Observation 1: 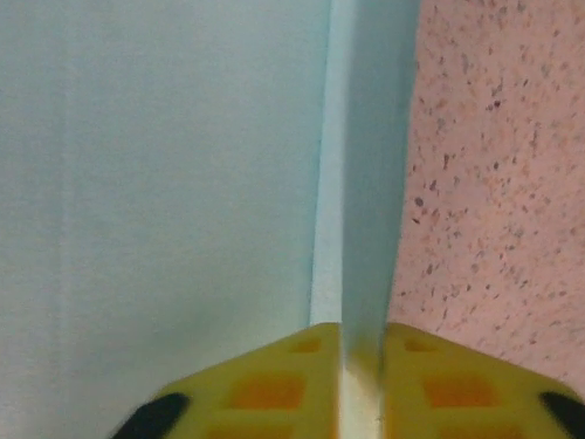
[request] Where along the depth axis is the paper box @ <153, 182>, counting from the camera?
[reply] 102 mm
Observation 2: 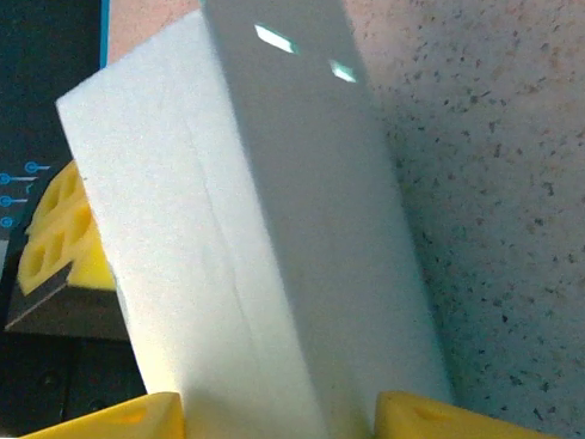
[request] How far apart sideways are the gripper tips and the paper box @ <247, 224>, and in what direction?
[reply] left: 5 mm
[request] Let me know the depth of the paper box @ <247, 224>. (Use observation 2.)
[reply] 80 mm
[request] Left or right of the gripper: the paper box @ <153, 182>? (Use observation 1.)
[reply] left
